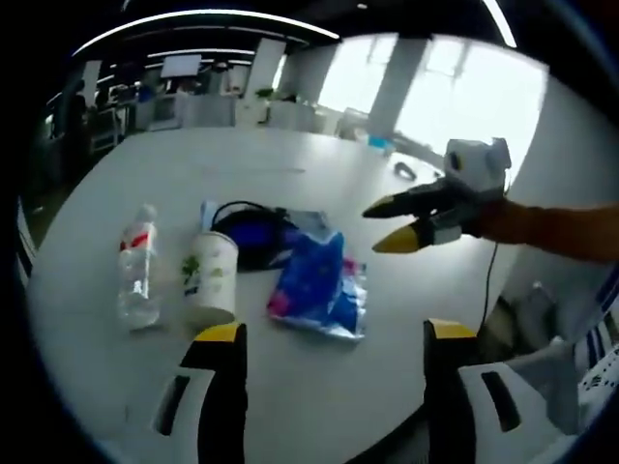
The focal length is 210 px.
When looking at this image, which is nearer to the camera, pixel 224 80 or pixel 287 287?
pixel 287 287

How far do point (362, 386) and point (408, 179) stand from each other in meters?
0.888

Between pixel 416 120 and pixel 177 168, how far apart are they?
2.742m

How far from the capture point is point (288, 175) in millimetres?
509

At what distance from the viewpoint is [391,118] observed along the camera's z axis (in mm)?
2487

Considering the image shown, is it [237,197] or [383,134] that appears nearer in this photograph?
[237,197]

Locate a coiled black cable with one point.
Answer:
(253, 227)

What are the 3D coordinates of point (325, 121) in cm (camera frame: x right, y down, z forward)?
(-6.9, -218.2, 340.0)

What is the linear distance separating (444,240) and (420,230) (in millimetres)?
36

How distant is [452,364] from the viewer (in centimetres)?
6.7

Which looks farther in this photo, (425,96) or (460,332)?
(425,96)

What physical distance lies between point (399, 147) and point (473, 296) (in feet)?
7.750

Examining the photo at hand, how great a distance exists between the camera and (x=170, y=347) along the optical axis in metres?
0.134

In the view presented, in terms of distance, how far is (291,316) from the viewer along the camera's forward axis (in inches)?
7.70

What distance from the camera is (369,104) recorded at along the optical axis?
2.747 meters

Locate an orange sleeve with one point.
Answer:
(562, 232)

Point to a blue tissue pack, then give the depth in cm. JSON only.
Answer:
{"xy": [319, 280], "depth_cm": 23.3}

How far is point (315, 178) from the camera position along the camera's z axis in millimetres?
544

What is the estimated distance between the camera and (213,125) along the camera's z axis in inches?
47.73

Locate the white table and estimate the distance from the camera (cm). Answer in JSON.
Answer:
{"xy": [241, 164], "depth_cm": 49.4}

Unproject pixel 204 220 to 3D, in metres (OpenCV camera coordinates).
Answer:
(-0.178, -0.024, 0.254)

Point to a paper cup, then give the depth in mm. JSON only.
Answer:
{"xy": [211, 275], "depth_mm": 157}

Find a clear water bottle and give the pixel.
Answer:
[138,271]
